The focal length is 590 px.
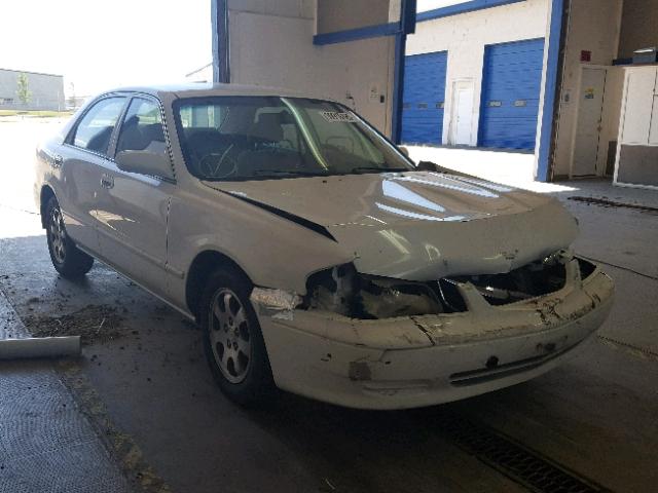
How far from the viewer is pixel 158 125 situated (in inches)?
136

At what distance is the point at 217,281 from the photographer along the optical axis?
9.21 feet

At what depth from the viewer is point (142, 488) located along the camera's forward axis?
7.30 ft

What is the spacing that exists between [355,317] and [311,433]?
2.29 ft

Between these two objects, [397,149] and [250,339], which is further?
[397,149]

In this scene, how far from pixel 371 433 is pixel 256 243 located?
992 millimetres

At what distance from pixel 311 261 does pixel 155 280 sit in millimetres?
1430

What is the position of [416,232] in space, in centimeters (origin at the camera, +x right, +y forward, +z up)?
(35, 237, 6)

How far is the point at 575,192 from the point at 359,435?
939cm

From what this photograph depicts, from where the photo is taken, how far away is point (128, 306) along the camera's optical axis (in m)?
4.26

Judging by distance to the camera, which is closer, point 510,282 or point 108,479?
point 108,479

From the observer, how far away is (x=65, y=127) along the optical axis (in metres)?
4.73

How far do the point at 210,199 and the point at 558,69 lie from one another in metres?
10.8

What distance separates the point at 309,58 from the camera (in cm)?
1004

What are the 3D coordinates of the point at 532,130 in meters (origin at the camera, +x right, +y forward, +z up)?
(7.44, 21.66, 4.24)

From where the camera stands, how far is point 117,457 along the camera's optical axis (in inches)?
95.2

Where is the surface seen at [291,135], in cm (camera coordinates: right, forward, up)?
(-23, 356, 67)

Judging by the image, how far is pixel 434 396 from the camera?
2285 millimetres

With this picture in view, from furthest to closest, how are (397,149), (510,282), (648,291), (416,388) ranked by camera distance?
(648,291) → (397,149) → (510,282) → (416,388)

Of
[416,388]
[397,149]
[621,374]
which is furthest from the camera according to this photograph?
[397,149]

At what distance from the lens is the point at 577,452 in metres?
2.52

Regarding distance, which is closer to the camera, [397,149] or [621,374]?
[621,374]

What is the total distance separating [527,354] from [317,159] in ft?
5.47
